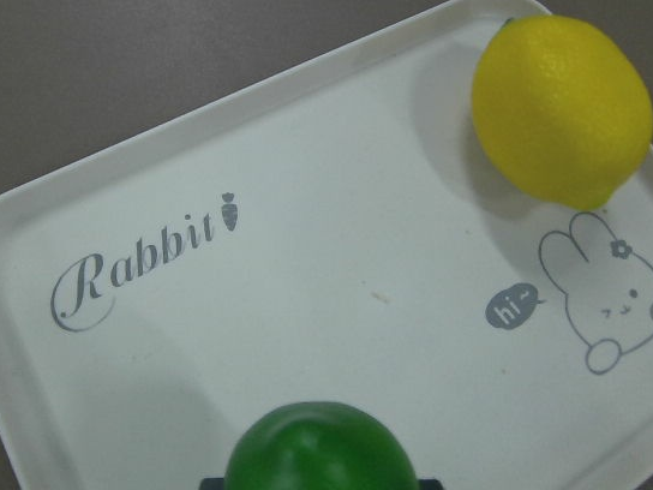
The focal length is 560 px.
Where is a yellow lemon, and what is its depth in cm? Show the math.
Position in the image: (562, 105)
Edges: (491, 41), (627, 176)
Apparent size = √((627 − 491)² + (176 − 41)²) = 192 px
Real size ≈ 7.8 cm
Depth = focal length × real size ÷ apparent size = 560 × 7.8 ÷ 192 = 22.8 cm
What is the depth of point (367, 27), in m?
0.284
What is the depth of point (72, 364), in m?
0.218
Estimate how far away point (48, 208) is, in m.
0.234
